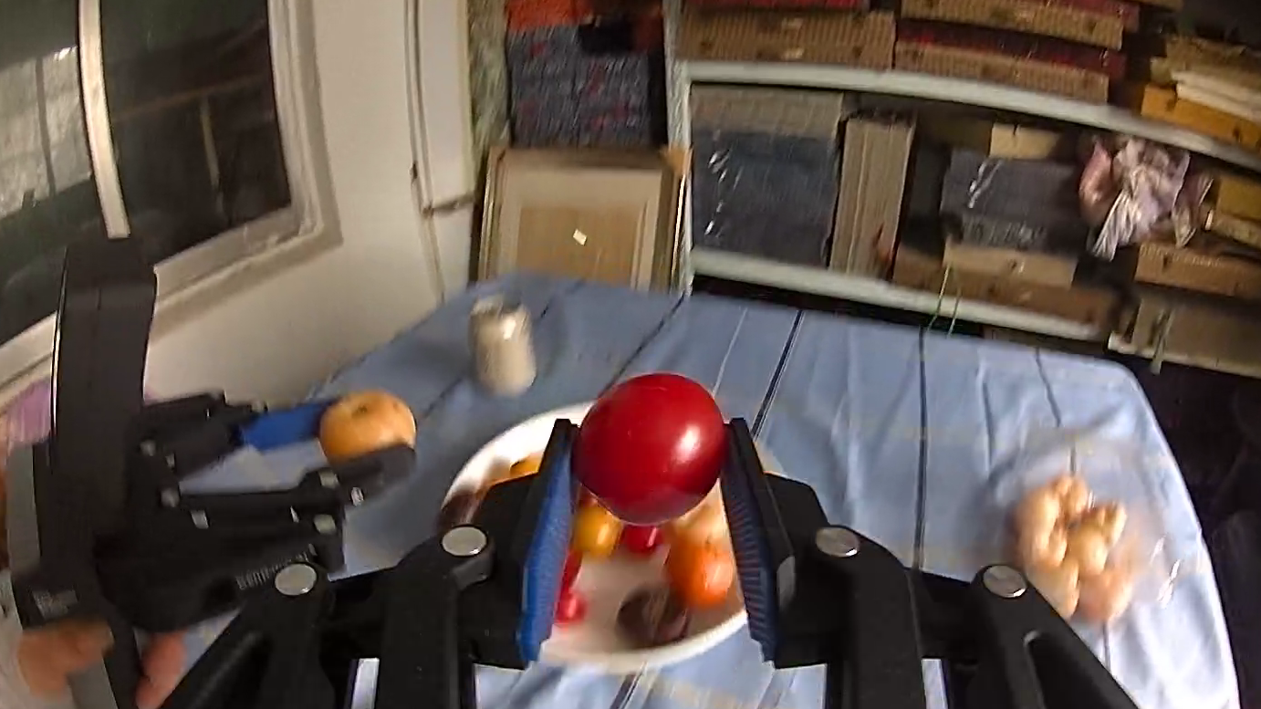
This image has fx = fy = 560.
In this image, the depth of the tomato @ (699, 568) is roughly 31.6 cm.
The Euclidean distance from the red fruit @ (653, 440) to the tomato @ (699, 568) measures 25.8 cm.
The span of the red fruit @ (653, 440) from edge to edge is 3.0 cm.
